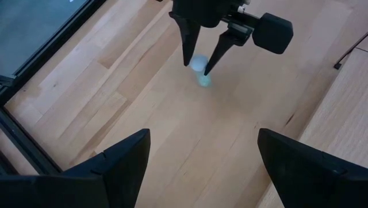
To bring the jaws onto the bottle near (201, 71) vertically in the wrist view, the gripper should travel 0.007 m up.
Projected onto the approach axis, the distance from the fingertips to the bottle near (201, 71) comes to 0.187 m.
